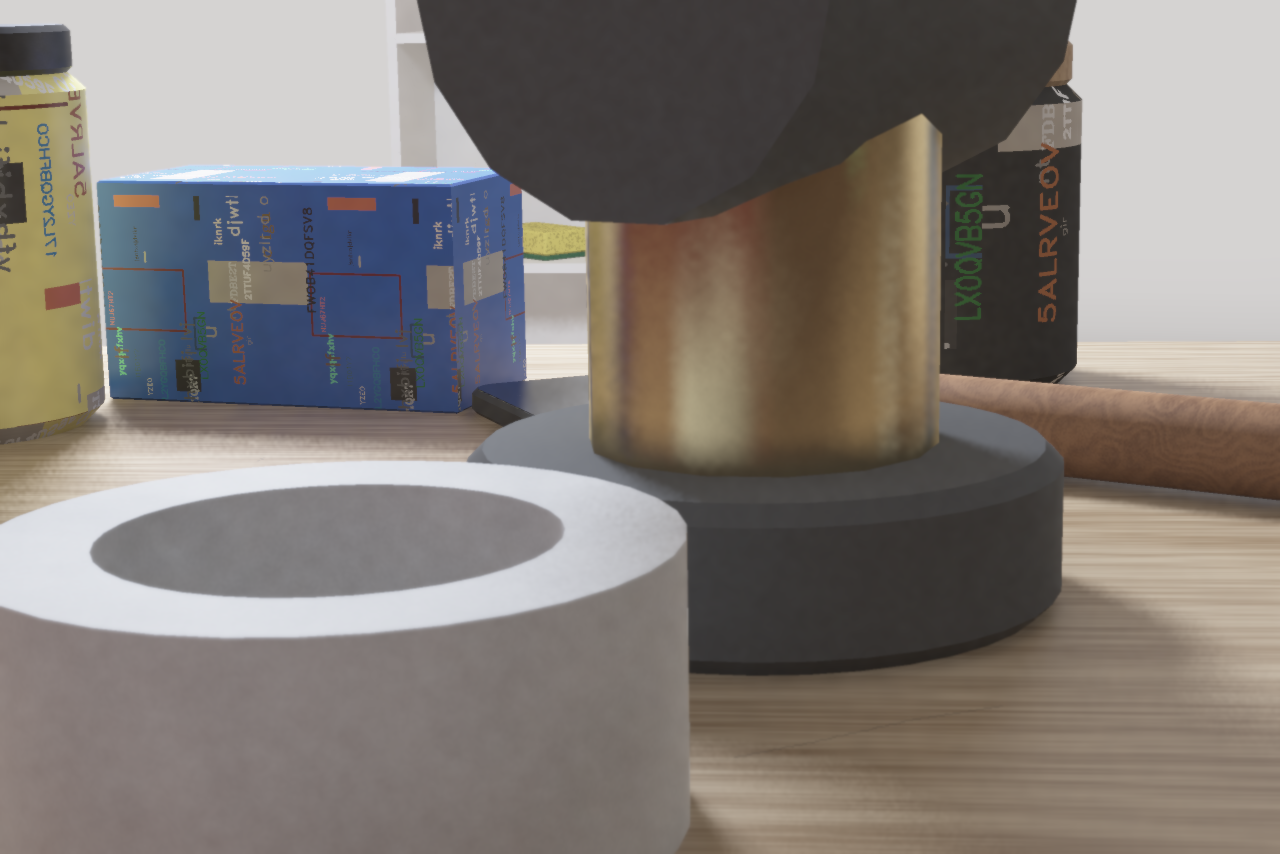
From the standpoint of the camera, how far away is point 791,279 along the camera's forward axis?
45.2 centimetres

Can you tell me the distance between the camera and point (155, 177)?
752mm

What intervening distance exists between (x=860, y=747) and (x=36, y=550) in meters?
0.15

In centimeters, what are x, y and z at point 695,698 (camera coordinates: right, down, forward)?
(1.1, 5.2, 43.0)

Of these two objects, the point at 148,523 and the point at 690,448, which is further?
the point at 690,448

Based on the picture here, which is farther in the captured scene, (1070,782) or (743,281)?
(743,281)

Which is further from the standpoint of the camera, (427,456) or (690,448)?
(427,456)

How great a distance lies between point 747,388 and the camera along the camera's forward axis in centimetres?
45.7

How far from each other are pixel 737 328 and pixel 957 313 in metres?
0.28

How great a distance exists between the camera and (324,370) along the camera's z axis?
2.402 ft

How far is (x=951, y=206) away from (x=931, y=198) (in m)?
0.25

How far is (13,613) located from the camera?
1.057 ft

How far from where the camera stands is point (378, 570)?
1.321ft

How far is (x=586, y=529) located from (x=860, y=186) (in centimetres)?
12.3

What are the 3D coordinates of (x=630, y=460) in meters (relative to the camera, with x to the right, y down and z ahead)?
(-0.002, 0.007, 0.473)

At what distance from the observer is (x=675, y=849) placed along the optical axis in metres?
0.35

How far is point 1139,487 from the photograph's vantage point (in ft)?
1.97

